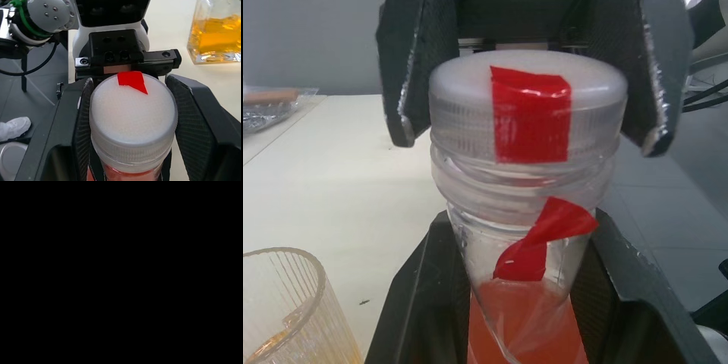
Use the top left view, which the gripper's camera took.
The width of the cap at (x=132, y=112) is 1.4 in.
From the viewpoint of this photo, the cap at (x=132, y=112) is 3.3 in away.
